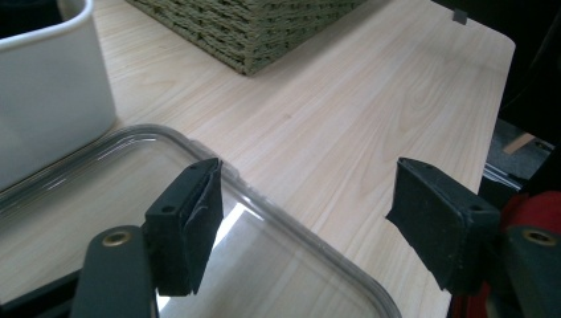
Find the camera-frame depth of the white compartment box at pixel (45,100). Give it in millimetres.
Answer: 134 mm
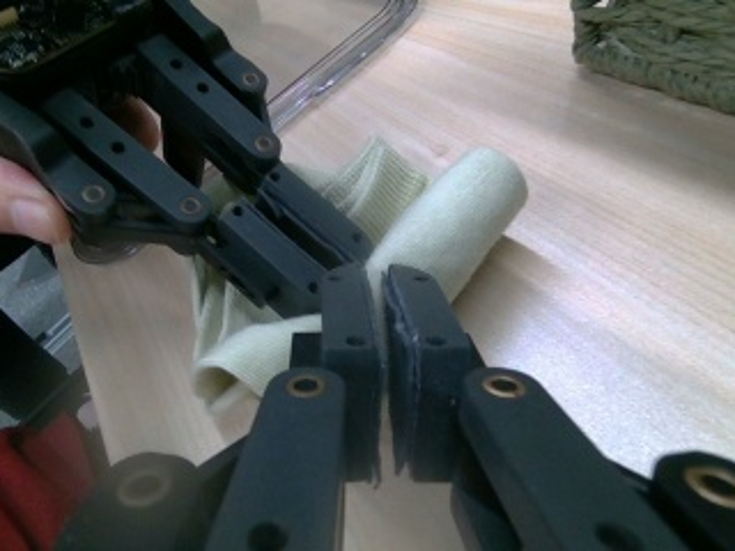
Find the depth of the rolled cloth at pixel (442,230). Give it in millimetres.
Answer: 103 mm
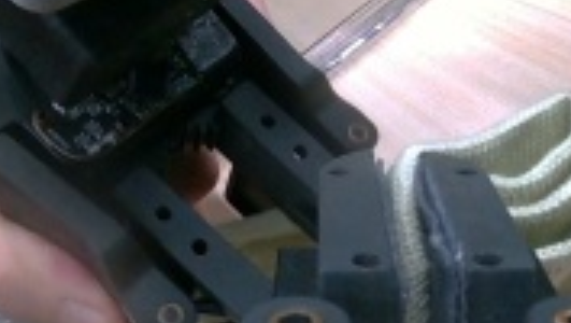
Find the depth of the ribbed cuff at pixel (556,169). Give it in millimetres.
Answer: 113 mm
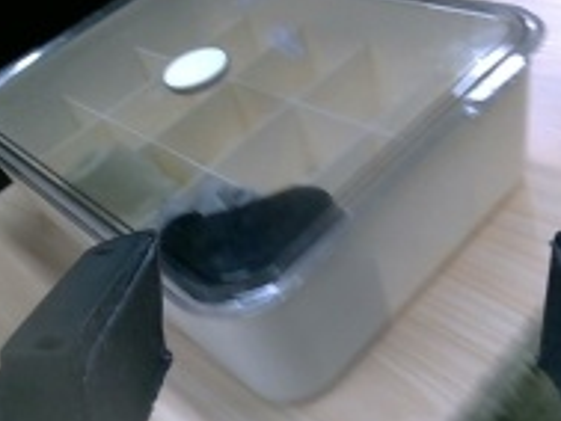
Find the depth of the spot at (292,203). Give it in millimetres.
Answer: 245 mm
